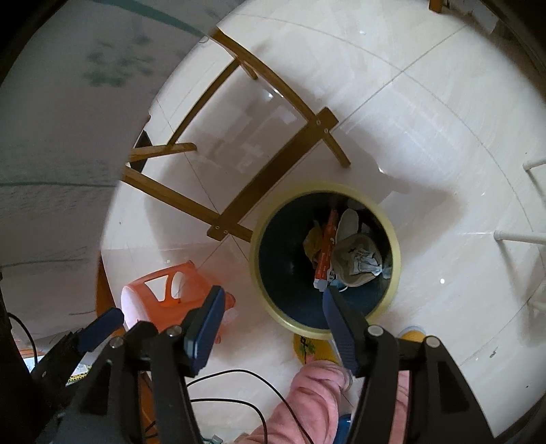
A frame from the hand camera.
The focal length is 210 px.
camera-to-stool located at 170,283 distance (meters)	0.77
the spot at pixel 310,283 depth from viewpoint (meters)	0.46
the spot at pixel 213,123 depth value (meters)	0.74
depth reading for the spot at pixel 434,194 (meters)	0.39
Distance (the spot at pixel 261,297, the stool located at 170,283) (meters)	0.59
distance to the spot at pixel 261,297 minus distance to the spot at pixel 140,349 (meters)	0.27
nearest to cam (the spot at pixel 197,102|the spot at pixel 344,220)	spot at pixel 344,220
